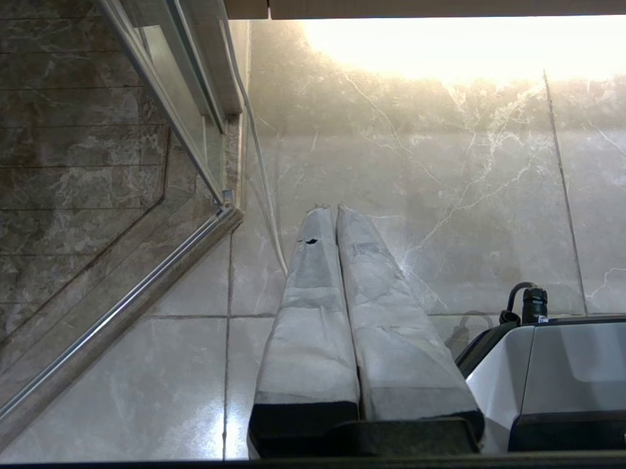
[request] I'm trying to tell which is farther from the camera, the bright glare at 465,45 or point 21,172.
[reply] Probably the bright glare at 465,45.
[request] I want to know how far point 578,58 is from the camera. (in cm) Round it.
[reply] That's 83cm.
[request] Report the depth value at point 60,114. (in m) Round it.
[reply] Somewhere near 0.73m.
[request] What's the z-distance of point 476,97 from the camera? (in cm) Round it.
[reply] Depth: 80cm.
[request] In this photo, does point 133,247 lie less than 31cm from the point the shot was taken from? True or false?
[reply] False.
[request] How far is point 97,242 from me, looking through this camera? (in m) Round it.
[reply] It's roughly 0.67m from the lens.
